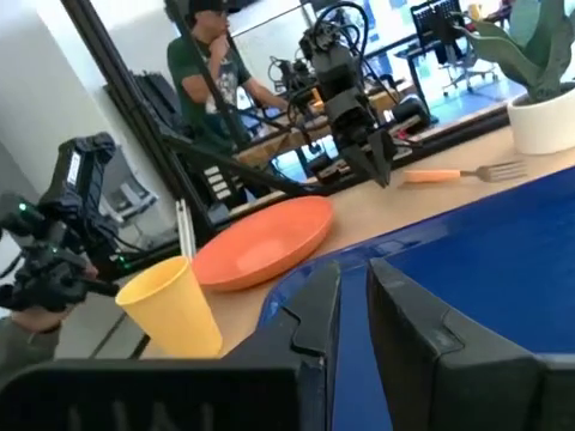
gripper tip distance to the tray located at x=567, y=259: 31 centimetres
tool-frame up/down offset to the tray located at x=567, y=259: 10 centimetres down
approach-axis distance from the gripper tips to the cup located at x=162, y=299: 23 centimetres
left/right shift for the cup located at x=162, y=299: 17 centimetres to the left
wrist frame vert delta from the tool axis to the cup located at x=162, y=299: 15 centimetres down
